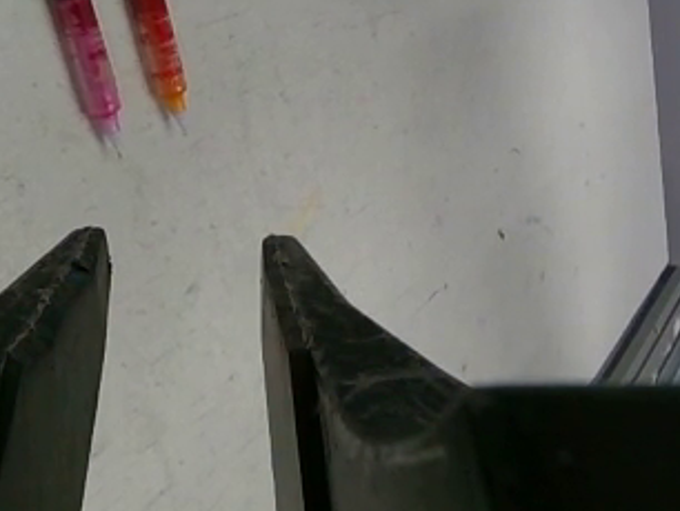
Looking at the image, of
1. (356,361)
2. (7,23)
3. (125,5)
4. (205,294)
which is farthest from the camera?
(205,294)

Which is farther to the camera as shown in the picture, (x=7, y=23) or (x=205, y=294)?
(x=205, y=294)

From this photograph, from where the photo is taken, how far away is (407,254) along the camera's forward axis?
39.5cm

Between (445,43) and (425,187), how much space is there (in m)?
0.07

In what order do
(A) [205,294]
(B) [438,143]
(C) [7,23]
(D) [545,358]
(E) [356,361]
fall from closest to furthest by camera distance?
1. (E) [356,361]
2. (C) [7,23]
3. (A) [205,294]
4. (B) [438,143]
5. (D) [545,358]

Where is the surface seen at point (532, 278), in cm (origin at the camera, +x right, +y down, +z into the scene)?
(10.6, 1.2, 51.3)

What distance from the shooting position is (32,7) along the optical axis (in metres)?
0.22

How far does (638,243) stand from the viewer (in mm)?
671

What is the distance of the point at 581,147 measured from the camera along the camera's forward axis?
56.0cm

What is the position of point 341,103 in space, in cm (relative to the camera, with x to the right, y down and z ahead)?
(0.0, -6.0, 34.2)

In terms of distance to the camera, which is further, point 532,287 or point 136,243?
point 532,287

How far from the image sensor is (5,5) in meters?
0.21

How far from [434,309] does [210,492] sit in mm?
157

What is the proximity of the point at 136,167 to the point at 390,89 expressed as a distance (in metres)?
0.15

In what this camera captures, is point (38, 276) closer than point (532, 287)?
Yes

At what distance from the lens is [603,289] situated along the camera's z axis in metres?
0.61

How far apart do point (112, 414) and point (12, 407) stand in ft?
0.58

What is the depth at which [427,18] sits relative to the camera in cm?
39.0

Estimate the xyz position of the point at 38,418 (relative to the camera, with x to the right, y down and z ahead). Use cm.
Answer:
(-3.5, 1.9, 10.2)

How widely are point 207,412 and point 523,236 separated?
0.835 ft

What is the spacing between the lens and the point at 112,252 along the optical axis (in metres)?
0.25

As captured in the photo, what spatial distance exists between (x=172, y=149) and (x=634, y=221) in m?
0.47

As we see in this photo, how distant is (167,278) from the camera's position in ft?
0.90
